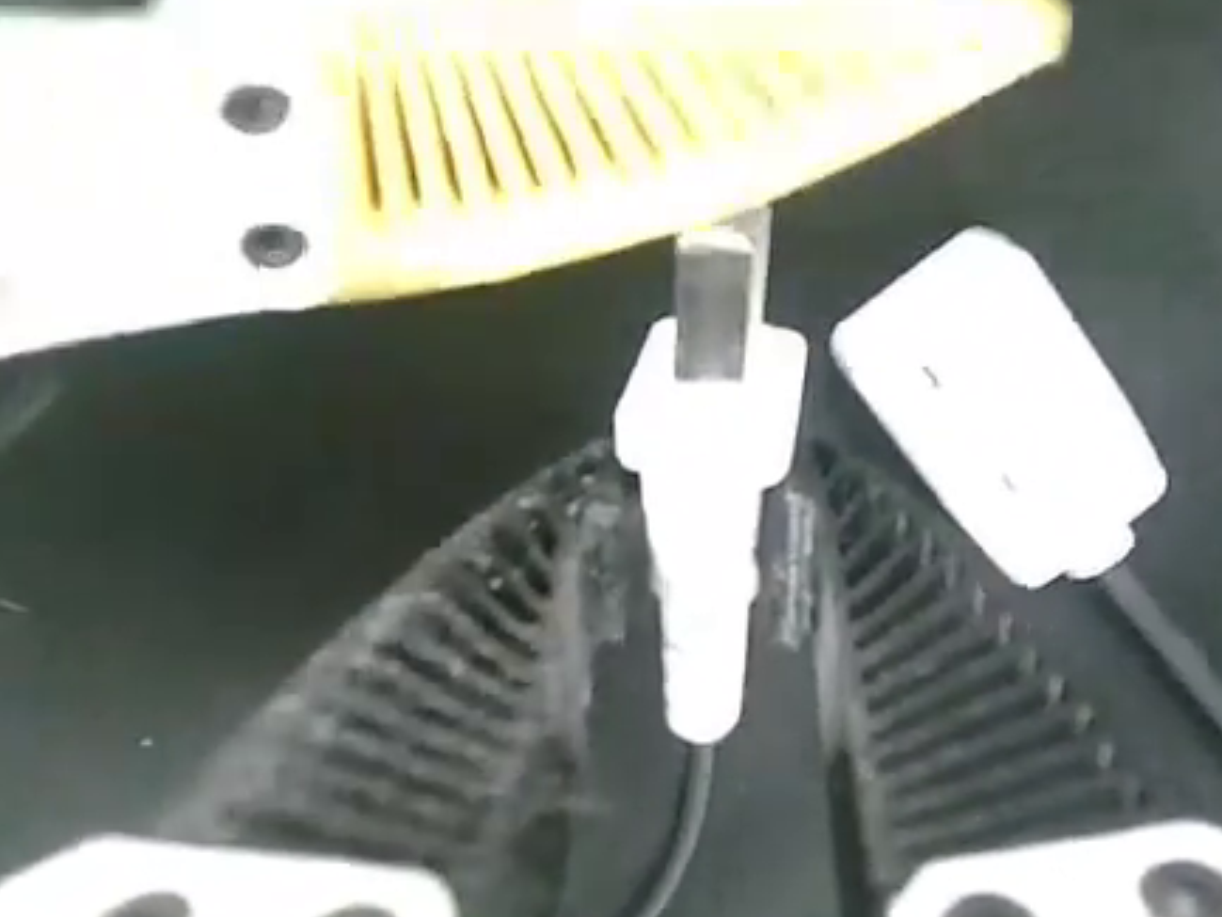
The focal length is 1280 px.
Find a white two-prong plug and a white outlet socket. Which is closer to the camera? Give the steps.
White two-prong plug: pixel (704, 461), depth ≈ 11.8 cm
White outlet socket: pixel (1000, 407), depth ≈ 18.3 cm
Comparison: 11.8 < 18.3
Closer to the camera: white two-prong plug
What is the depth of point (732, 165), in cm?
10.0
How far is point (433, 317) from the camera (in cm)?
18.8
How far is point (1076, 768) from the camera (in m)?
0.086
